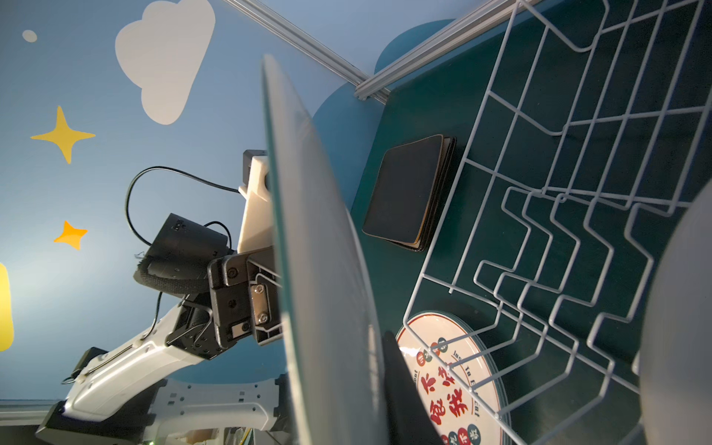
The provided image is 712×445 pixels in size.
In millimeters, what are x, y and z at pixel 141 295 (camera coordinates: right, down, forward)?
(-566, 227, 648)

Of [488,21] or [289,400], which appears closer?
[488,21]

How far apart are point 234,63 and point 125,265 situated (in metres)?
0.565

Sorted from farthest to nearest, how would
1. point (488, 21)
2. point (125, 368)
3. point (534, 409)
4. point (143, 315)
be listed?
point (143, 315)
point (488, 21)
point (125, 368)
point (534, 409)

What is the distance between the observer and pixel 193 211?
2.216 ft

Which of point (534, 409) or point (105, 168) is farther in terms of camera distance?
point (105, 168)

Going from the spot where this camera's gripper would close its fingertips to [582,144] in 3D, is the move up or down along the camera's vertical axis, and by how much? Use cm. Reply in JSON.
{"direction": "up", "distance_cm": 11.3}

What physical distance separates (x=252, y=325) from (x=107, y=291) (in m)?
0.704

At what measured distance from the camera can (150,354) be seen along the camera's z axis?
302mm

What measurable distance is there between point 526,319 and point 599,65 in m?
0.295

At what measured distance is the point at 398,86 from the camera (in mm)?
765

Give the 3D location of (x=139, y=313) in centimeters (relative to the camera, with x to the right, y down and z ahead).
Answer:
(-57.2, 27.1, 64.9)

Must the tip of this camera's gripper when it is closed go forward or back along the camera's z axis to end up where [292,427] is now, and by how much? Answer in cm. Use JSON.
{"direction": "back", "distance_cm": 3.7}

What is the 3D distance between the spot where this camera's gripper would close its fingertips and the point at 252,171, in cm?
15.1

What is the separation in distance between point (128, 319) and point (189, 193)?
1.106ft

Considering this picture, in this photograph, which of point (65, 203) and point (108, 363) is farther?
point (65, 203)

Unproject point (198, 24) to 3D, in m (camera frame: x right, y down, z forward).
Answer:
(-0.412, -0.428, 0.637)

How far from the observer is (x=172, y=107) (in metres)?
0.635

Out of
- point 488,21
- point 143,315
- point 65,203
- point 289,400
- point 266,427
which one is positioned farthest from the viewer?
point 143,315

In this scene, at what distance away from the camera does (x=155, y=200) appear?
63.9 centimetres

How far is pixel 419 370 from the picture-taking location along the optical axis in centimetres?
39.4

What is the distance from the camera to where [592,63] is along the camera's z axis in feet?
1.000

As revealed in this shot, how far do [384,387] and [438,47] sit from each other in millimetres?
580

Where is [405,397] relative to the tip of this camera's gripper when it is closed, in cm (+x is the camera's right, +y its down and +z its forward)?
(1.3, -0.4, -3.1)

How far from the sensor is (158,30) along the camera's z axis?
0.605 m

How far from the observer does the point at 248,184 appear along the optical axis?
0.213 metres

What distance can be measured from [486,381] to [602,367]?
0.106m
